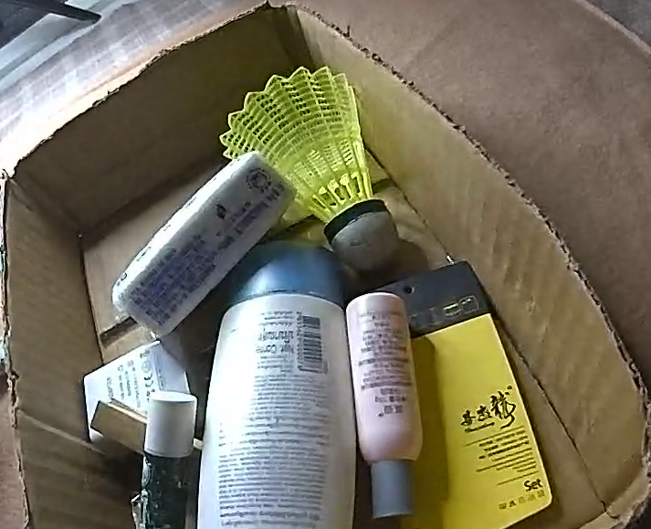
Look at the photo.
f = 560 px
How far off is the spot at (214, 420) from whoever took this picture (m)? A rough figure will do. approximately 0.16 meters
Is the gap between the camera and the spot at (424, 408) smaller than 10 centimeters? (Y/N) N
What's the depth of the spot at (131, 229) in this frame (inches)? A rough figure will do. approximately 11 inches
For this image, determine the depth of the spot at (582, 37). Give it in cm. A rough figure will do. approximately 28 centimeters
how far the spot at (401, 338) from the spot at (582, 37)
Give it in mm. approximately 229 millimeters
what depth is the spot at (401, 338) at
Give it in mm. approximately 178 millimeters
